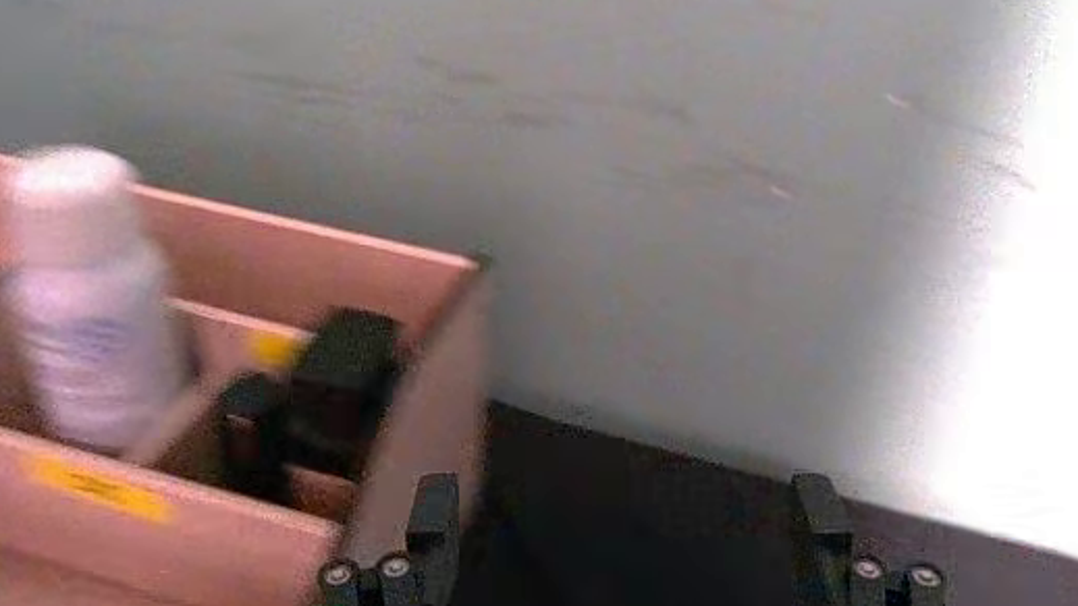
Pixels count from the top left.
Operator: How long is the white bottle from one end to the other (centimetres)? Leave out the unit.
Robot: 10.4
